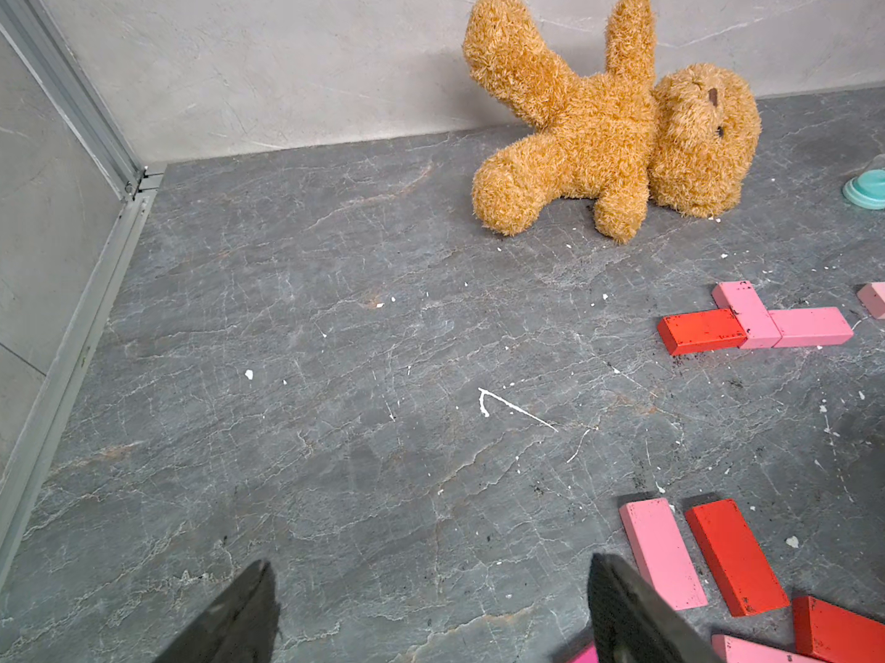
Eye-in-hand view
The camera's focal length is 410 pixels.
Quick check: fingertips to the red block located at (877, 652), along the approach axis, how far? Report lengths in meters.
It's 0.068 meters.
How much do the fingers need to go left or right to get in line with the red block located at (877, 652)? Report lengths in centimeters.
It comes to 23.9 centimeters right.
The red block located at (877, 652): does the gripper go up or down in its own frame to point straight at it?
Go down.
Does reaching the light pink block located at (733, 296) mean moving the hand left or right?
Easy: right.
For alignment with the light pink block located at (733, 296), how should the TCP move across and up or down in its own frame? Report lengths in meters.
It's 0.262 meters right and 0.033 meters down.
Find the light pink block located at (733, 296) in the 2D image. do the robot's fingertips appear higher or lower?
The robot's fingertips are lower in the 2D image.
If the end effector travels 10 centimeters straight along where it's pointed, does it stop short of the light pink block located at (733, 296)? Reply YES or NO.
YES.
